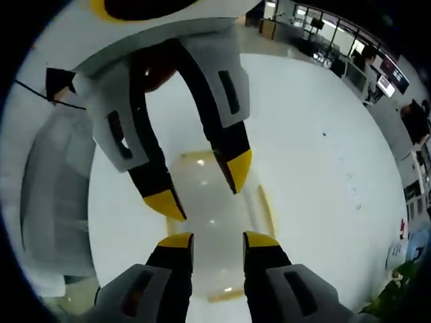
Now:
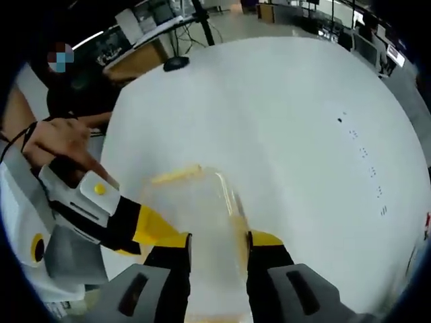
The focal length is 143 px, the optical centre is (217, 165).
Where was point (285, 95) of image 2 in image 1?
[282, 107]
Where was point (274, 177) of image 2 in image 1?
[273, 169]
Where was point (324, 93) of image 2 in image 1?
[313, 111]
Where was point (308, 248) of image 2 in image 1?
[302, 229]
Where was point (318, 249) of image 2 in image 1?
[309, 230]
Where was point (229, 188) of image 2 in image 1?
hidden
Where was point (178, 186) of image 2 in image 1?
[189, 169]
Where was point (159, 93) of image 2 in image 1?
[169, 85]
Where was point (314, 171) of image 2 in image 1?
[303, 168]
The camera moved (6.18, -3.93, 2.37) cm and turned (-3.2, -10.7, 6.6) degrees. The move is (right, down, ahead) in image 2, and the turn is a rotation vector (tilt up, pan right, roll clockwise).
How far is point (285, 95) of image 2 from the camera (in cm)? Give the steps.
Match in image 1: (282, 107)
Lens distortion: too large to triangulate
Depth ≈ 25.4 cm
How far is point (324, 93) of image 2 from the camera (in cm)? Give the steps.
Match in image 1: (313, 111)
Lens distortion: too large to triangulate
Depth ≈ 23.8 cm
